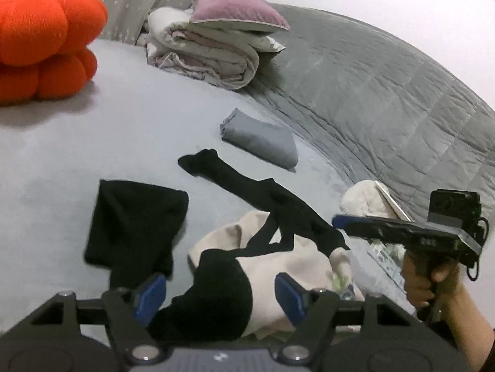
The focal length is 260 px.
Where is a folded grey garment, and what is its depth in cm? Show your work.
Position in the image: (261, 142)
Edges: (222, 121), (297, 153)
Span in pixels = sqrt((297 - 222)**2 + (153 - 121)**2) = 82 px
Real span ~ 19.7 cm
Distance = focal length * real span / span in pixels = 260 * 19.7 / 82 = 62.5 cm
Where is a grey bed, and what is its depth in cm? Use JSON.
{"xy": [34, 180], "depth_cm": 23.6}
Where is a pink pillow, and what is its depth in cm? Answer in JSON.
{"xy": [239, 11], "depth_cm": 74.5}
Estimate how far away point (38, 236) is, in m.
0.20
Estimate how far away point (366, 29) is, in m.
0.75
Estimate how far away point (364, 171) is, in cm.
75.8
